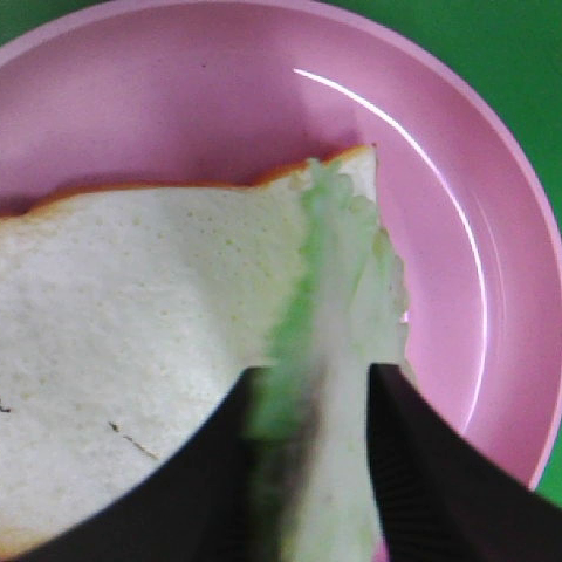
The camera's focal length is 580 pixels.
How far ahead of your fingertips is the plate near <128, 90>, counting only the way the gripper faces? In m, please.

About 0.065 m, forward only.

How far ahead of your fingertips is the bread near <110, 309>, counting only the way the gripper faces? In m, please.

About 0.037 m, forward only.

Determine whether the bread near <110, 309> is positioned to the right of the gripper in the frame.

no

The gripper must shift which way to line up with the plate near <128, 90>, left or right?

Left, no doubt.

